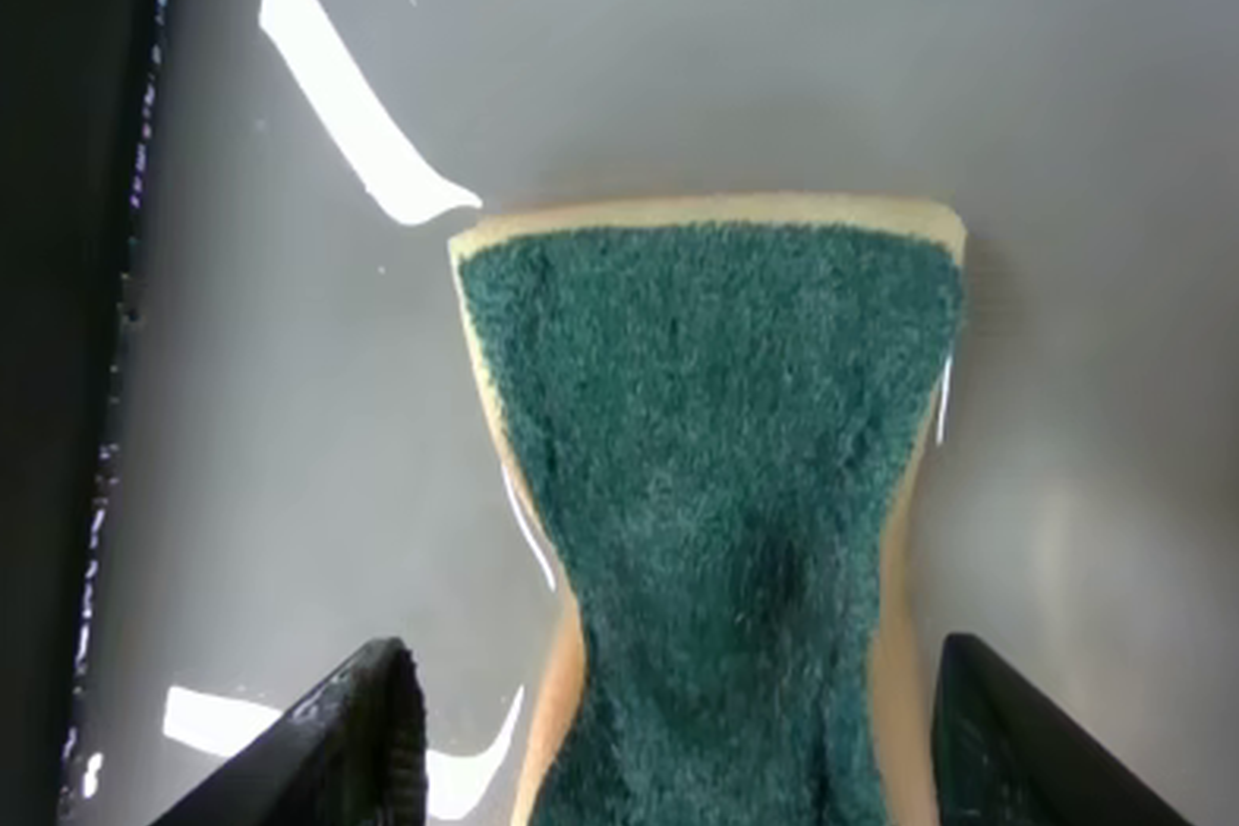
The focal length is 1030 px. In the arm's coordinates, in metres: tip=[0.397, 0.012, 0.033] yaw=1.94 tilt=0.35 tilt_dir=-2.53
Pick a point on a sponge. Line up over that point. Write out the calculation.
Sponge: pixel (710, 332)
Spot straight below the gripper: (677, 650)
Error right in the image ≈ 0.003 m
Error up in the image ≈ 0.032 m
Image right, in the arm's axes = (cos(yaw), sin(yaw)) = (cos(1.94), sin(1.94)) = (-0.361, 0.933)
Image up, in the arm's axes = (-sin(yaw), cos(yaw)) = (-0.933, -0.361)
Move = error right × image right + error up × image up = 0.003 × (-0.361, 0.933) + 0.032 × (-0.933, -0.361) = (-0.031, -0.009) m
Target = tip + move = (0.397, 0.012) + (-0.031, -0.009) = (0.366, 0.003) m
Distance to move = √((-0.031)² + (-0.009)²) = 0.032 m
Lined up before the move (within 0.02 m)? 0.032 ≥ 0.02, so no
